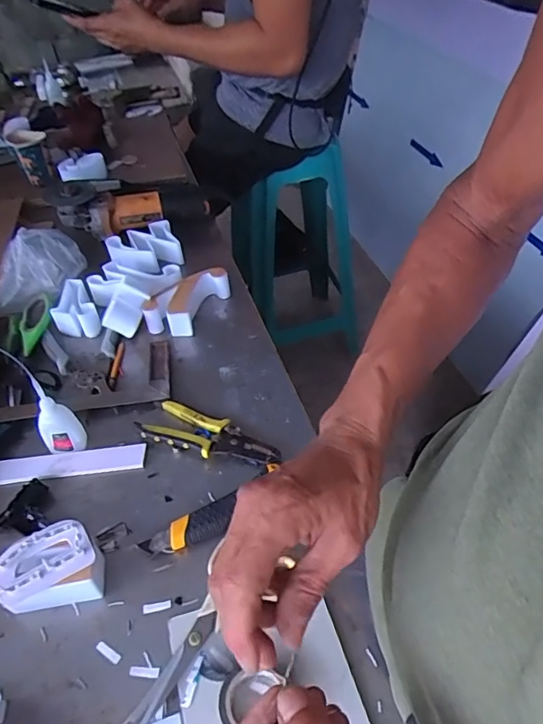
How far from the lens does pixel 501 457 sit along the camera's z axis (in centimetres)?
26.1

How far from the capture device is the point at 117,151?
111.1cm

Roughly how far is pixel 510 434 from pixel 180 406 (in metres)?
0.426

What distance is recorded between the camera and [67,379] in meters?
0.674

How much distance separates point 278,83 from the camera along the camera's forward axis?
1.108 metres

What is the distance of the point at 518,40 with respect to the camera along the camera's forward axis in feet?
7.120

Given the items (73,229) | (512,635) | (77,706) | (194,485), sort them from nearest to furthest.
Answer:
1. (512,635)
2. (77,706)
3. (194,485)
4. (73,229)

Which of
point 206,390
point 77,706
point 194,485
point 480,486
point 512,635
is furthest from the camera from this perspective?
point 206,390

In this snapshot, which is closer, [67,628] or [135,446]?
[67,628]

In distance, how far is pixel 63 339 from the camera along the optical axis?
0.734 meters

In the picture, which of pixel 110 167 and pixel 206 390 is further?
pixel 110 167

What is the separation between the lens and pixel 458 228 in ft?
1.267

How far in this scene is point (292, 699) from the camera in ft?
0.829

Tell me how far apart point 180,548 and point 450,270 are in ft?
1.163

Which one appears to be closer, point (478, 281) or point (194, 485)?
point (478, 281)

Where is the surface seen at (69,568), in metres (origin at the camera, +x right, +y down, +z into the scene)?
(-0.180, 0.184, 0.451)

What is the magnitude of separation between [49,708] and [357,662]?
0.848 ft

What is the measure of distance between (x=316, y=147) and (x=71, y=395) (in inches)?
36.04

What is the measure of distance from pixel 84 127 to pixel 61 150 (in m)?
0.171

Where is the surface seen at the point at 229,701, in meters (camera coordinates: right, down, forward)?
(-0.034, 0.269, 0.399)

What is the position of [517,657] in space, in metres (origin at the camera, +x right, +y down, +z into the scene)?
(0.111, 0.133, 0.226)

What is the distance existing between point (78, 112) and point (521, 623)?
1228mm

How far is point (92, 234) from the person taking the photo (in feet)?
2.937
